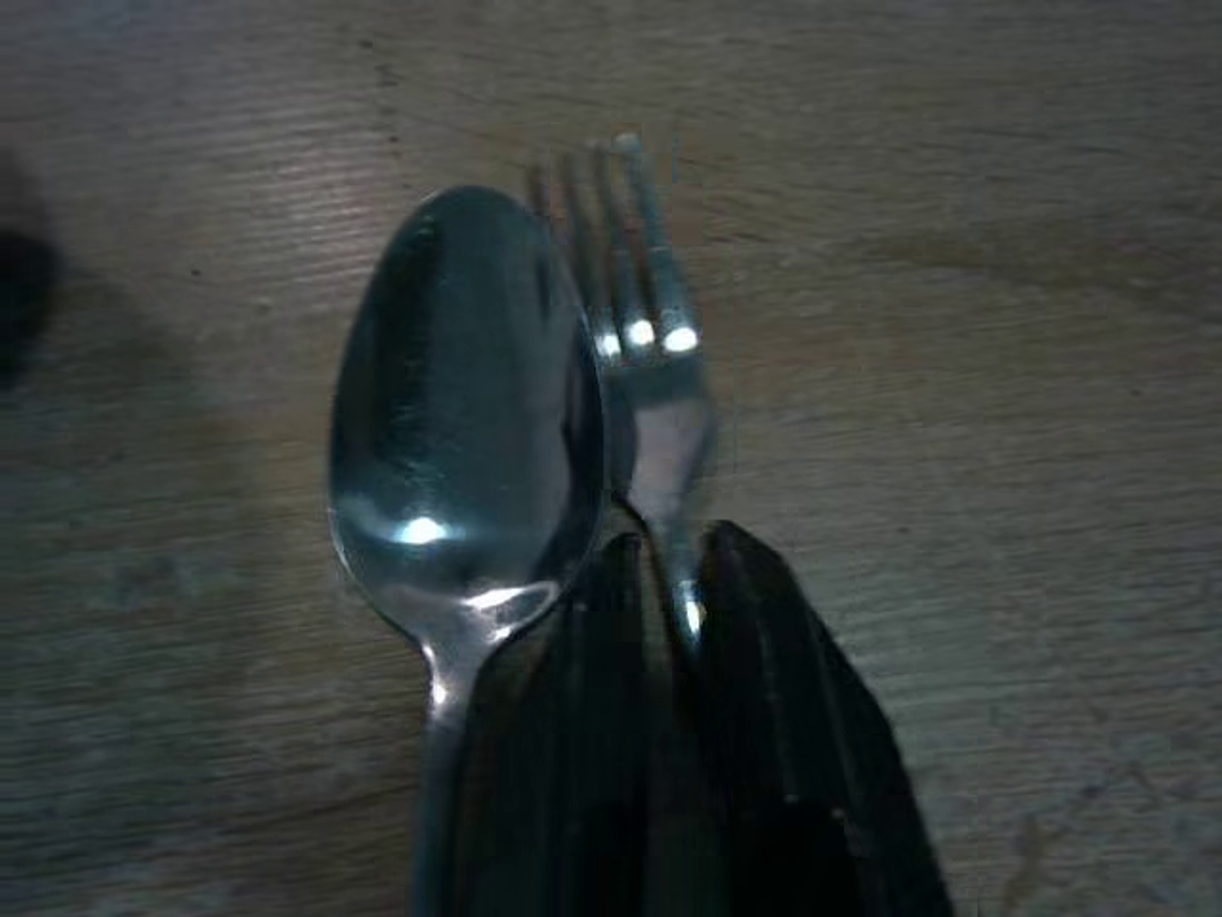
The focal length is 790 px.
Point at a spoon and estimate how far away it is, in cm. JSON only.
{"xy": [468, 444], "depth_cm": 10.1}
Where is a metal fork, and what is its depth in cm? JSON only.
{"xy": [631, 281], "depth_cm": 10.9}
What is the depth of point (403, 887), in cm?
8.5
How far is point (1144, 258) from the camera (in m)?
0.124
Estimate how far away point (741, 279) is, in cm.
12.1
